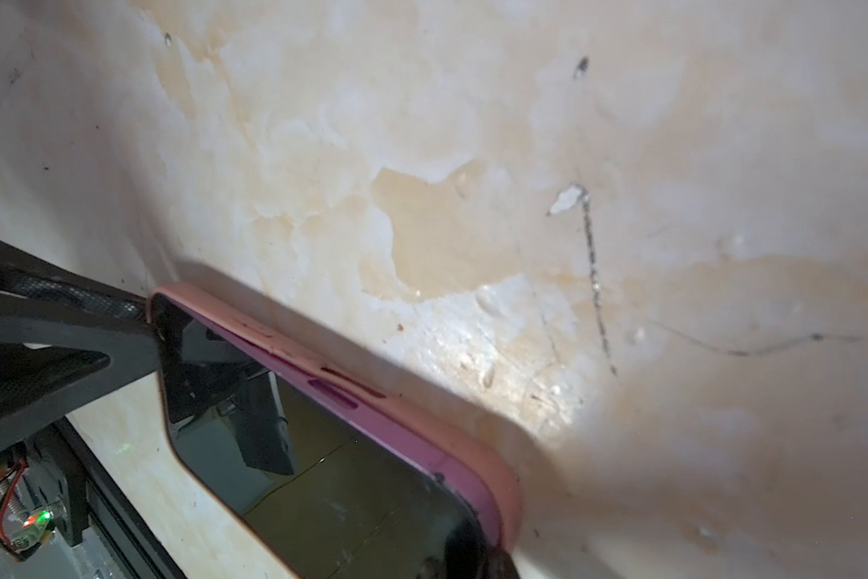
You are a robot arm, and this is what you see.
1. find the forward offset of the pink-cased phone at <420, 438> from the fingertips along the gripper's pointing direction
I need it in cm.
about 1.9 cm
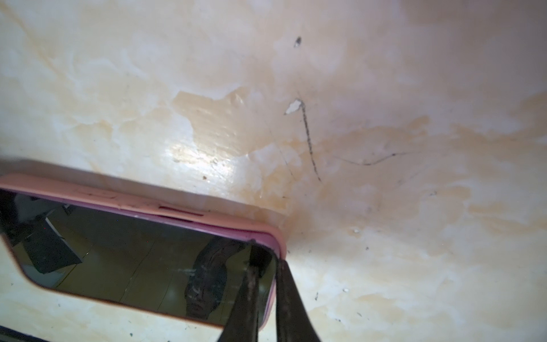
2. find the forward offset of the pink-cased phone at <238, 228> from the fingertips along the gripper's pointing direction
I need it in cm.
about 0.7 cm
